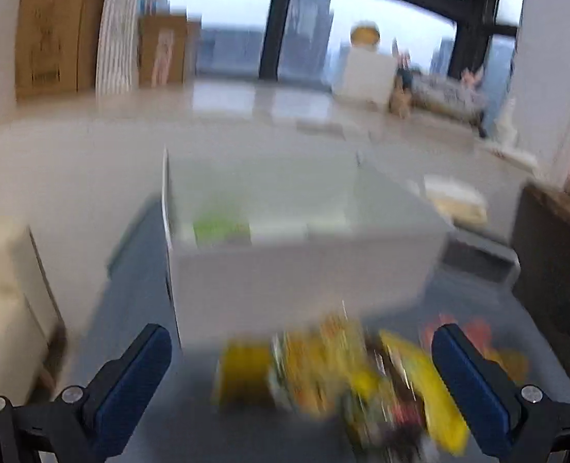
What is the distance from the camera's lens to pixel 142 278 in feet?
1.103

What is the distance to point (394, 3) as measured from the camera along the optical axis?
2.853 ft

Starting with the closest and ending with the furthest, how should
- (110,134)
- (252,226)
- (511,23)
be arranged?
(252,226) → (110,134) → (511,23)

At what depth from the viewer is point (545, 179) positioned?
641 millimetres

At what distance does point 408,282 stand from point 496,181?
50.1 centimetres

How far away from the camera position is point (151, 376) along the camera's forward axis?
0.089 m

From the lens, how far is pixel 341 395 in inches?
9.18

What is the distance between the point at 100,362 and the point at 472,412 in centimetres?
28.5

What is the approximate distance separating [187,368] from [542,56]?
3.563 feet

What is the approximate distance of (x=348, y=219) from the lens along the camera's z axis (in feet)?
1.664

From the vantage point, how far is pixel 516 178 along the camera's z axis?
24.84 inches

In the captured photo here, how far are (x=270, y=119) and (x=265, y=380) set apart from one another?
16.96 inches

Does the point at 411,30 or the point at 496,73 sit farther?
the point at 411,30

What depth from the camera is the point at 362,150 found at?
1.869ft

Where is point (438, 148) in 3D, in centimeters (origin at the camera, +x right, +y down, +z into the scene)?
(31.5, -17.3, 58.3)

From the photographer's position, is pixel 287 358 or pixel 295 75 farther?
pixel 295 75

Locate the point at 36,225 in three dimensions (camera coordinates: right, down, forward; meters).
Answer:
(-0.593, -0.017, 0.583)

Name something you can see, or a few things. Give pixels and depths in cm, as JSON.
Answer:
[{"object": "white box", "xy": [300, 269], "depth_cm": 26.3}, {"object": "green seaweed packet", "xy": [220, 231], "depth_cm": 42.0}]
